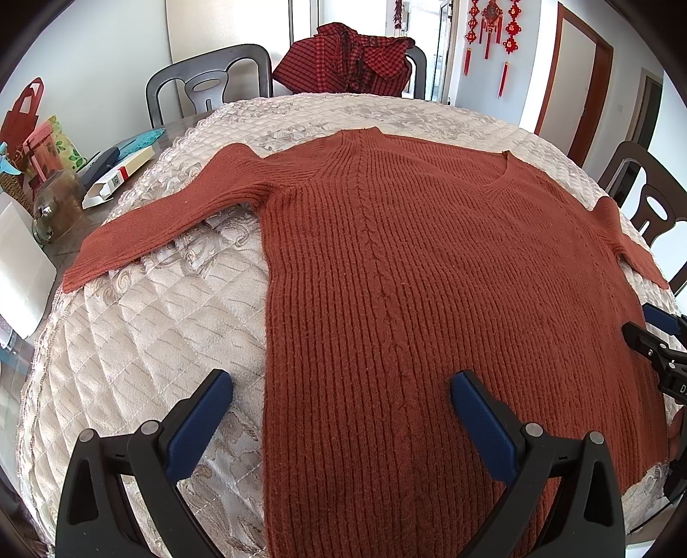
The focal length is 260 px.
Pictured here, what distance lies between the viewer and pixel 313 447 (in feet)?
0.286

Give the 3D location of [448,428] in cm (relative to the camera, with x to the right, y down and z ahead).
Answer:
(4.4, 5.4, 9.1)

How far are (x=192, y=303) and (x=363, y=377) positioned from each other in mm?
107

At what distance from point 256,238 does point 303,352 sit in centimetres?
9.7

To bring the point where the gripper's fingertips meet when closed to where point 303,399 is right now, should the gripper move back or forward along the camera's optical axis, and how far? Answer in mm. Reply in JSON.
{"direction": "back", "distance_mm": 31}

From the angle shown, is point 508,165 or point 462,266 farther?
point 508,165

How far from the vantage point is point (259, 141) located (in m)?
0.289

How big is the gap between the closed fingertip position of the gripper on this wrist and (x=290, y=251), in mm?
67

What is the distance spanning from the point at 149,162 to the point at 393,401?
1.502 ft

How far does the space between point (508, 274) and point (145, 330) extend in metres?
0.222

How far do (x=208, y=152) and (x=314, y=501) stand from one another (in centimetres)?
36.7

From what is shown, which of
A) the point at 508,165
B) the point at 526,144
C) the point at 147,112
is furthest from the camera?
the point at 147,112

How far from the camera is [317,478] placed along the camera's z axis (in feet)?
0.262

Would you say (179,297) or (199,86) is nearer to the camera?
(179,297)

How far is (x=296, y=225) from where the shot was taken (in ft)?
0.523

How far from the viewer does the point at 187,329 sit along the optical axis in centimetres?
12.9

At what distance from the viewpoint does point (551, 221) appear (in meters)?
0.181

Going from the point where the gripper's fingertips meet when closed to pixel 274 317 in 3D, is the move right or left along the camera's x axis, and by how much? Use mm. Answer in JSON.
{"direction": "left", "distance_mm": 30}

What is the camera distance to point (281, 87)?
0.650 meters

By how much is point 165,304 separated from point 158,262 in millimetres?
43

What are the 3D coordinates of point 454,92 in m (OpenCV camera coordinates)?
(1.508, -2.647, 2.475)

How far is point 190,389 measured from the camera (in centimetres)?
10.9

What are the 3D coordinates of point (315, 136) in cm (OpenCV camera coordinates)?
(-3.0, -19.9, 29.1)

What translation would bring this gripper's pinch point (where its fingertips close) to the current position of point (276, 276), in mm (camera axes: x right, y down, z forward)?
(-33, -44, 6)

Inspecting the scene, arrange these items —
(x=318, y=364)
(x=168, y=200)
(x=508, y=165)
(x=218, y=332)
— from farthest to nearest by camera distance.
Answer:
(x=508, y=165) → (x=168, y=200) → (x=218, y=332) → (x=318, y=364)

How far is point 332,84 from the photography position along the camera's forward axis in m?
0.614

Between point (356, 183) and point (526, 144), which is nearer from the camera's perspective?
point (356, 183)
